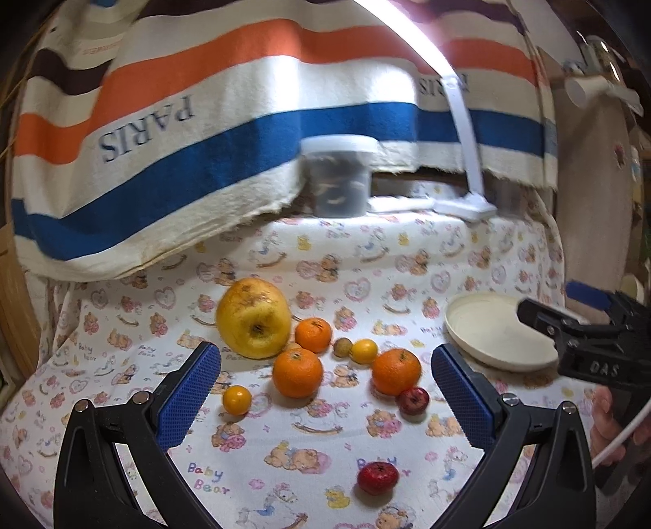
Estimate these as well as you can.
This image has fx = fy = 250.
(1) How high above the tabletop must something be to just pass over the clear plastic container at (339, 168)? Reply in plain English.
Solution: Measured up from the tabletop, the highest point of the clear plastic container at (339, 168) is at 242 mm.
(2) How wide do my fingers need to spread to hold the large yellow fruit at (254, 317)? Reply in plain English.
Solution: A grasp on the large yellow fruit at (254, 317) requires a jaw opening of about 83 mm.
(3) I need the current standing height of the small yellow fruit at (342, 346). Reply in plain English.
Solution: The small yellow fruit at (342, 346) stands 20 mm high.
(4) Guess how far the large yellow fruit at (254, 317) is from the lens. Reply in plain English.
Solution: From where the picture was taken, the large yellow fruit at (254, 317) is about 241 mm away.
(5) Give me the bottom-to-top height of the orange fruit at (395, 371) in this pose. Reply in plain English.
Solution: In this pose, the height of the orange fruit at (395, 371) is 38 mm.
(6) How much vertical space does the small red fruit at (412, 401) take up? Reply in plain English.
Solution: The small red fruit at (412, 401) rises 20 mm from the tabletop.
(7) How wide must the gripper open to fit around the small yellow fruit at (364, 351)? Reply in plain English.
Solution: The true width of the small yellow fruit at (364, 351) is 29 mm.
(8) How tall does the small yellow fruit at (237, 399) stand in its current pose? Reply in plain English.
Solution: The small yellow fruit at (237, 399) stands 24 mm high.
